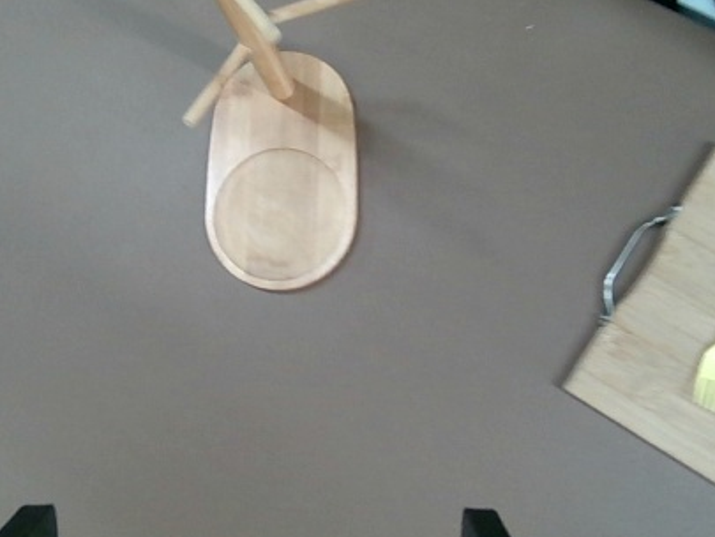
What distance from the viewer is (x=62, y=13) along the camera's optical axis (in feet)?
2.194

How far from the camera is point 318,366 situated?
23.60 inches

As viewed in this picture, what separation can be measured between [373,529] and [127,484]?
225 millimetres

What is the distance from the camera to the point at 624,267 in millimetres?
583

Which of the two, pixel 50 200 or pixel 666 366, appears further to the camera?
pixel 50 200

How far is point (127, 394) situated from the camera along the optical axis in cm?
61.3

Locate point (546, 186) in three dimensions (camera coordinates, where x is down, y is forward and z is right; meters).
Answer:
(-0.070, 0.600, 0.160)

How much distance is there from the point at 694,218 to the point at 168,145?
18.10 inches

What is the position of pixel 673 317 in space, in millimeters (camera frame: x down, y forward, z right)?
(39, 561, 249)

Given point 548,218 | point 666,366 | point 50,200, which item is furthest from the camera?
point 50,200

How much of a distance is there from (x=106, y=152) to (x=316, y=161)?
208mm

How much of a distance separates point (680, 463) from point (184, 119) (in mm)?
520

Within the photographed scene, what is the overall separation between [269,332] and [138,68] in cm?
28.9

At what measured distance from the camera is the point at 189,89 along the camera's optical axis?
645 mm

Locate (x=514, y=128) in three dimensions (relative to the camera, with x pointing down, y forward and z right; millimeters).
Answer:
(-121, 610, 135)

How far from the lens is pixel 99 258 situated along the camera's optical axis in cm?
63.2

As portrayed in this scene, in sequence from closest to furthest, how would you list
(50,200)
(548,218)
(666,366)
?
(666,366) < (548,218) < (50,200)

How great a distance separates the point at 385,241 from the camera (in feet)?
1.995

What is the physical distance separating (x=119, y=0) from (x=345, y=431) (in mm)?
470

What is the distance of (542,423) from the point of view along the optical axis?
576 millimetres

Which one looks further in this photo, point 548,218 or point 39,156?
point 39,156

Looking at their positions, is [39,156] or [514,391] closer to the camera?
[514,391]

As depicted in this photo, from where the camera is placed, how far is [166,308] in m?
0.619
